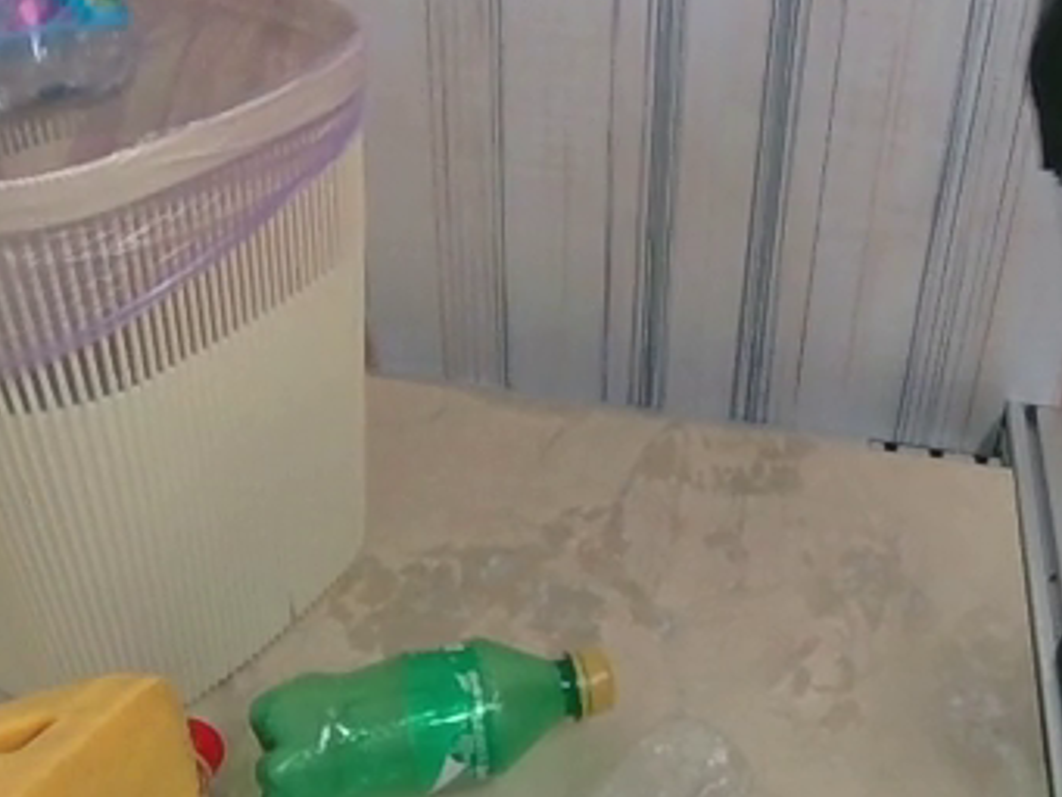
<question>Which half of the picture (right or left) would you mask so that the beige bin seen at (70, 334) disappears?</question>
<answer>left</answer>
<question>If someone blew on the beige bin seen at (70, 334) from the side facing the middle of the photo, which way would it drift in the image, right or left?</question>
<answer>left</answer>
